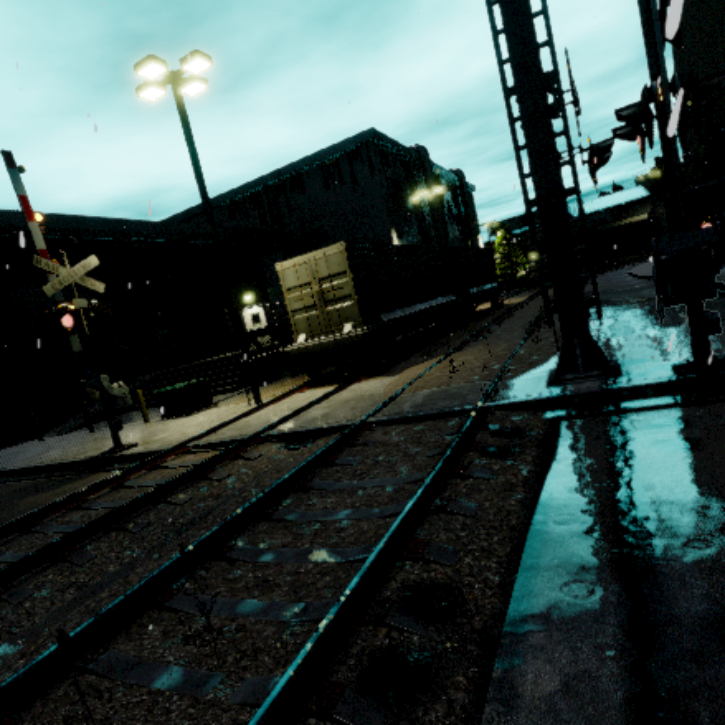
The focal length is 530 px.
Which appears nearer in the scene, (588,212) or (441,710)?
(441,710)

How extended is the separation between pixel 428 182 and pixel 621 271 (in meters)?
19.4

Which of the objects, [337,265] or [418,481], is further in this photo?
[337,265]

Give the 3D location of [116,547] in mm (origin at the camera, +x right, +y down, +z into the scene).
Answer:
(-3166, 2381, 6331)

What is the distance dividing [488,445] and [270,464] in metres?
3.89

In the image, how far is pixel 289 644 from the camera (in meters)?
3.56

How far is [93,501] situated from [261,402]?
7674 mm

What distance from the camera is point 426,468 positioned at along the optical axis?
22.2ft

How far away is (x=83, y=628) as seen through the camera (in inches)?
152

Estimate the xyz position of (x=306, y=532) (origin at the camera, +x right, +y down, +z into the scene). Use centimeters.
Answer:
(-62, 183, 552)

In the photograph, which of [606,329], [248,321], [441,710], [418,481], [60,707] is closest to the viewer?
[441,710]

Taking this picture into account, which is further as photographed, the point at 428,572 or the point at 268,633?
the point at 428,572

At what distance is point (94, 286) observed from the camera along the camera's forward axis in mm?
13051

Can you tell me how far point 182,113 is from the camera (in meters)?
15.1

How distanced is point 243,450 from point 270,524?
410 cm

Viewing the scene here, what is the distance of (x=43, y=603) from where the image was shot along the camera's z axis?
16.9ft

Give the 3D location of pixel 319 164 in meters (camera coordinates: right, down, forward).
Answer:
(-3.91, -16.70, 45.80)

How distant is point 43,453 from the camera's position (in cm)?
1618

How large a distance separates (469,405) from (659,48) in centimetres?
525

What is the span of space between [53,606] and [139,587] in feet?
5.04

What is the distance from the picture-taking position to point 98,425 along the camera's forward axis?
2192cm

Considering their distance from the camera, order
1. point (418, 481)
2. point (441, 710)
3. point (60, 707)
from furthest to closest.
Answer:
point (418, 481) → point (60, 707) → point (441, 710)

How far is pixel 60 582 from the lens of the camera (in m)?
5.56
